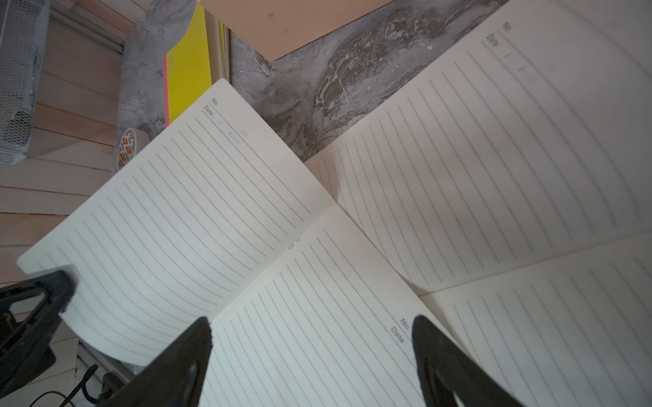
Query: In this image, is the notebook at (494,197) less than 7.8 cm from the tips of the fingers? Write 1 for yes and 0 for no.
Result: 0
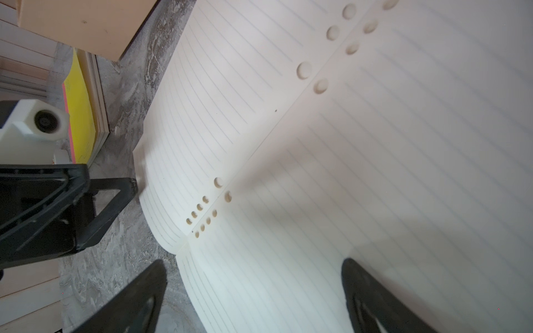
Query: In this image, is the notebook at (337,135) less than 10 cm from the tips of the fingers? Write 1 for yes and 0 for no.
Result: 1
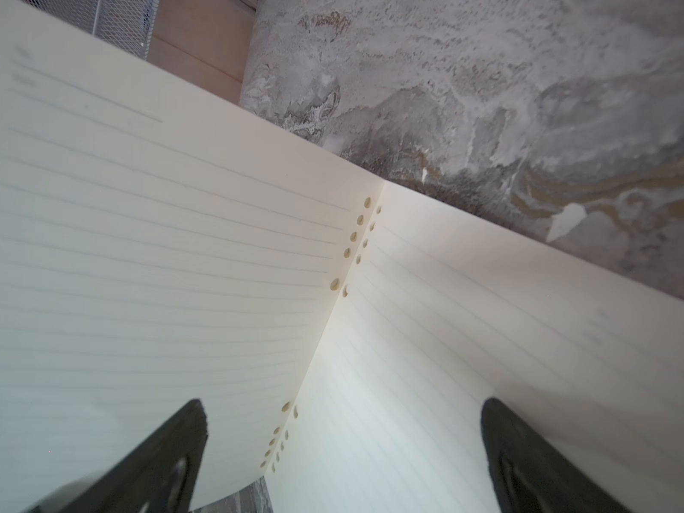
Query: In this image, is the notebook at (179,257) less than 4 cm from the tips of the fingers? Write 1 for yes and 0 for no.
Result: 0
